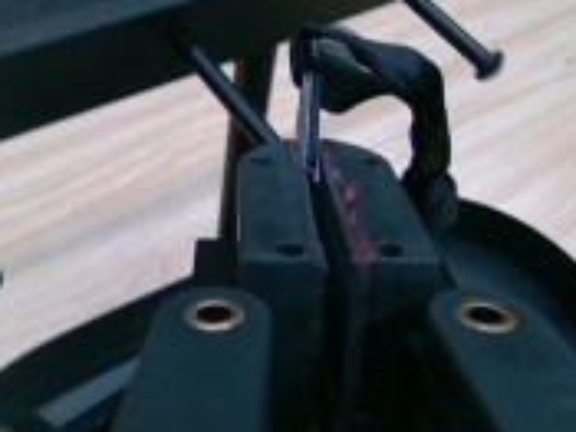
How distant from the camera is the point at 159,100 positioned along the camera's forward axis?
40.8 cm

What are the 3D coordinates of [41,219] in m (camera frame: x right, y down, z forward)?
(-0.123, 0.002, 0.350)

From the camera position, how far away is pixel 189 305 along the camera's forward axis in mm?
73

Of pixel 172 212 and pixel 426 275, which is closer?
pixel 426 275

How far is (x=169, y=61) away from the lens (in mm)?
164

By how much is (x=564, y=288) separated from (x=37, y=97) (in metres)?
0.28

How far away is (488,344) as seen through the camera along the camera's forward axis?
0.07 meters

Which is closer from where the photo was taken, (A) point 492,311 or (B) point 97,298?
(A) point 492,311

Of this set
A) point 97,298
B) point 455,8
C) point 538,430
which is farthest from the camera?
point 455,8

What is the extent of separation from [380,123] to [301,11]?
0.793 ft

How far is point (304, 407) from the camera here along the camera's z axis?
0.08 meters

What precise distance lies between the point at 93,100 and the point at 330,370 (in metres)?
0.10

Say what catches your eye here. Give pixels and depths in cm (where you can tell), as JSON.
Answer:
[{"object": "level bar", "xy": [83, 70], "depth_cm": 15.0}, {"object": "short black strap", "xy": [419, 87]}]

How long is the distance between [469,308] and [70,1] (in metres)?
1.54

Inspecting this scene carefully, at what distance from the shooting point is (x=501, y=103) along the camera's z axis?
44.0 centimetres

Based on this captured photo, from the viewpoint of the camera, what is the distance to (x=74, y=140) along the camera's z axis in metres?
0.38

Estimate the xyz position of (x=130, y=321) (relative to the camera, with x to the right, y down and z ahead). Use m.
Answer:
(-0.066, 0.044, 0.299)

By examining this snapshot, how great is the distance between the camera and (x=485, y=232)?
357 millimetres
